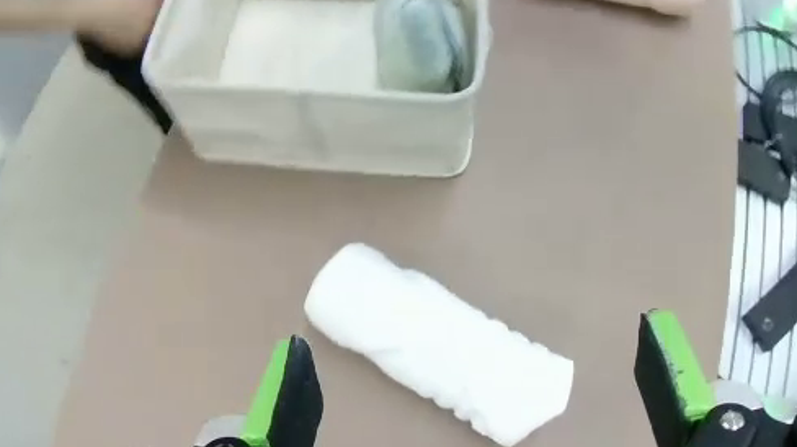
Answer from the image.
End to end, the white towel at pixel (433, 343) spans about 8 in.
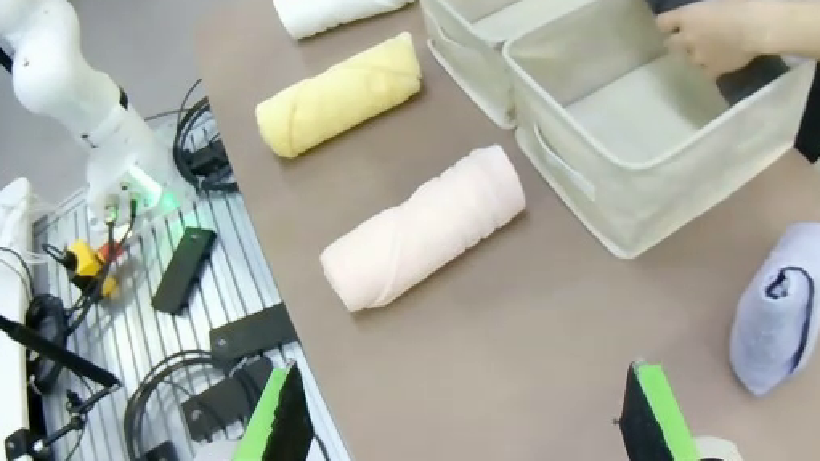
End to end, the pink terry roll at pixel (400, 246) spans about 8 in.
